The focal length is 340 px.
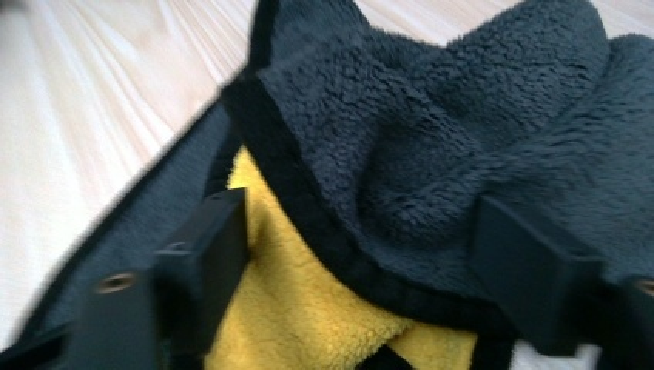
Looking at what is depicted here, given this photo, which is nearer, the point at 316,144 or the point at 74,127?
the point at 316,144

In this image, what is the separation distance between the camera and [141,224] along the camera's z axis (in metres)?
0.121

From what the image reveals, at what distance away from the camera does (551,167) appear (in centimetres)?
8.1

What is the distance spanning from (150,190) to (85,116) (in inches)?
2.65

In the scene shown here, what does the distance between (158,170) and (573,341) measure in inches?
5.68

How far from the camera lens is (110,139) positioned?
15.5cm

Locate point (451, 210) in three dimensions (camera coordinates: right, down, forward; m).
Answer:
(0.031, 0.006, 0.084)

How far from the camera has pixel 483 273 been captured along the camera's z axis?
0.083m

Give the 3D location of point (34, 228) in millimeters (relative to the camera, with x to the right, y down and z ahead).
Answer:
(-115, 17, 132)

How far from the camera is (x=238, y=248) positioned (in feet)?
0.287

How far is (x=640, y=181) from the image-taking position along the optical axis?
91 millimetres

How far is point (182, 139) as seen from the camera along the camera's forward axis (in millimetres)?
150

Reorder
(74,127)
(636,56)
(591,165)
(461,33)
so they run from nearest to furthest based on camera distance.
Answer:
1. (591,165)
2. (636,56)
3. (74,127)
4. (461,33)

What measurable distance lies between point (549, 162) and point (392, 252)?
0.044 meters

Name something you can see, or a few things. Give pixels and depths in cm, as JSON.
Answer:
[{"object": "cloth", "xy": [432, 139], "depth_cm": 9.4}]

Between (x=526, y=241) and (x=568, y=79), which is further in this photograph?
(x=568, y=79)

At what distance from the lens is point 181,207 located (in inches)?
4.56

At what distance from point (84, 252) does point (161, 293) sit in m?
0.082
